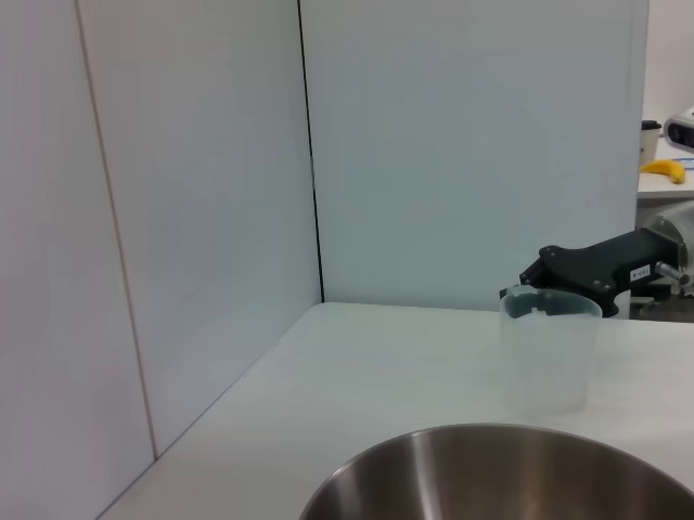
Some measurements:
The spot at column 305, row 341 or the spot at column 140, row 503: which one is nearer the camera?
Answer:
the spot at column 140, row 503
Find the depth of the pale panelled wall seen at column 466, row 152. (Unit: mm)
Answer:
approximately 787 mm
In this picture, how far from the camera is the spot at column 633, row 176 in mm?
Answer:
approximately 737 mm
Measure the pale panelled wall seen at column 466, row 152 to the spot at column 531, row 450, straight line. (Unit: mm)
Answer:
approximately 453 mm
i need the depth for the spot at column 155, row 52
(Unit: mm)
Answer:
approximately 528 mm
